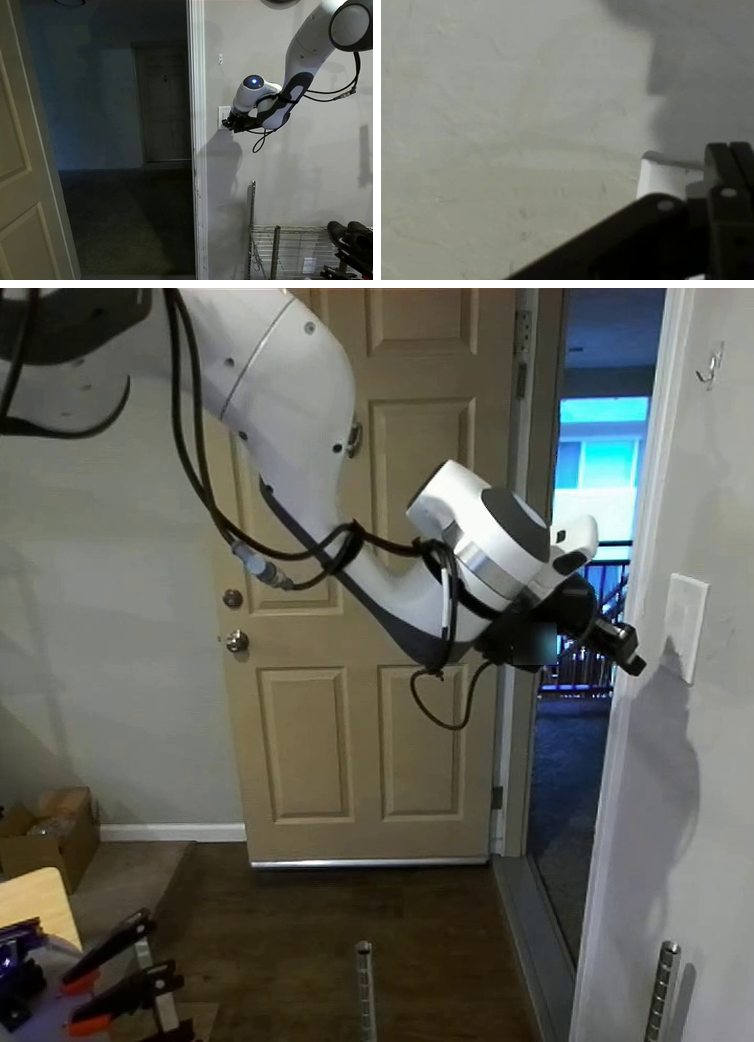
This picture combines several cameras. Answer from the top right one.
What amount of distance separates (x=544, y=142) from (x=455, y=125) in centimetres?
4.2

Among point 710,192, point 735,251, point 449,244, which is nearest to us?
point 735,251

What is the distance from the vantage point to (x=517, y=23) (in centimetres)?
24.6

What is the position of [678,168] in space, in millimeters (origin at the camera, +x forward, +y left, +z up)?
(223, -56, -15)

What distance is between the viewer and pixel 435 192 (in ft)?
0.711

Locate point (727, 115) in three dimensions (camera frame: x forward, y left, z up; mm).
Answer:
(238, -88, 13)

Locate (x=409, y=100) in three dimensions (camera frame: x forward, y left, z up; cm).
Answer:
(22.9, 7.3, 1.8)

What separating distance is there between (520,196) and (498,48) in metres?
0.078

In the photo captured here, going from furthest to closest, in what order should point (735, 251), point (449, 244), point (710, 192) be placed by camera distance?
point (449, 244), point (710, 192), point (735, 251)

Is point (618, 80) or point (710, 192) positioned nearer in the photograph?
point (710, 192)

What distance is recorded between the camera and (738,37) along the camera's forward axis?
0.254m

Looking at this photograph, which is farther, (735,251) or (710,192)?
(710,192)

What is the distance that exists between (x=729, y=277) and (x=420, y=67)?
192mm

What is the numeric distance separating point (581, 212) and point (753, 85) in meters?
0.122

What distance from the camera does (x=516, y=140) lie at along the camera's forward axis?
226 mm

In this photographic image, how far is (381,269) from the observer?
206 millimetres

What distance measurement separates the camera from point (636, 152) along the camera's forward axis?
228 millimetres

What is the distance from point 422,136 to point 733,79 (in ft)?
0.538

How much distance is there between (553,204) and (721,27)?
0.467 ft

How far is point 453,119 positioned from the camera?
22.8 centimetres

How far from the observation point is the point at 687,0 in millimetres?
260

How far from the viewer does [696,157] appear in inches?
9.01

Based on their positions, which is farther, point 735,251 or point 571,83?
point 571,83
